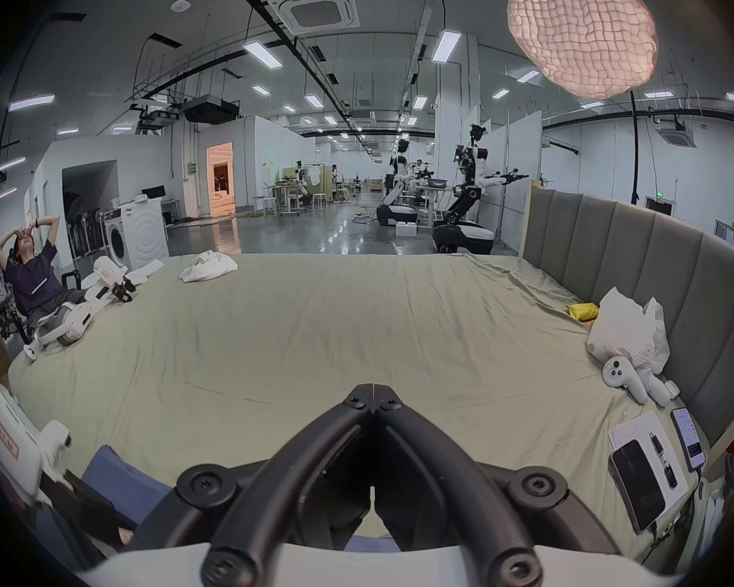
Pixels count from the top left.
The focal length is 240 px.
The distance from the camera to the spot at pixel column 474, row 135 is 2.08 metres.
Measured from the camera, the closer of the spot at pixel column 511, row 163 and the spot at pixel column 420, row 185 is the spot at pixel column 511, row 163.
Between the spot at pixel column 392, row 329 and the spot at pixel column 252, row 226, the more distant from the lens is the spot at pixel column 252, row 226.
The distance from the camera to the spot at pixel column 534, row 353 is 0.42 metres.
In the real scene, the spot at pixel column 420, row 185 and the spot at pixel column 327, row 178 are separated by 3.46 metres, point to point.
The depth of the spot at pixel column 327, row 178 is 6.20 metres.
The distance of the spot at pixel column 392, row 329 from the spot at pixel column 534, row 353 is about 0.32 metres.
